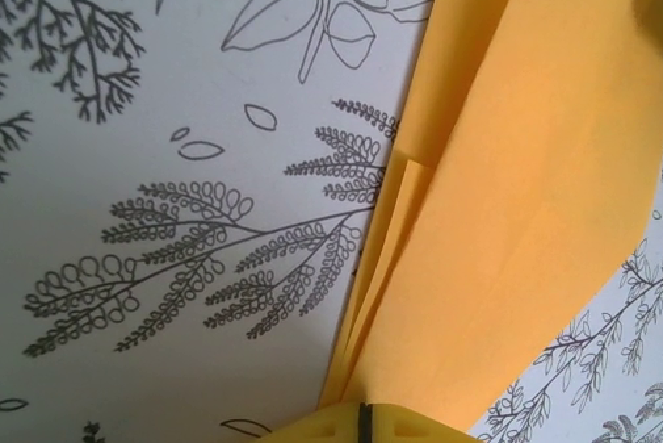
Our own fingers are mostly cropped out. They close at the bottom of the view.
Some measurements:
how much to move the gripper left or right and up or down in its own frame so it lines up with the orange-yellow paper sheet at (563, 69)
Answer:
right 0.043 m / up 0.057 m
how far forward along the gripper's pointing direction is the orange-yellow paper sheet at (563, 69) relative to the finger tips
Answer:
0.046 m
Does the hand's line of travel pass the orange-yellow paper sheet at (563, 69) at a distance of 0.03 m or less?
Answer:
no
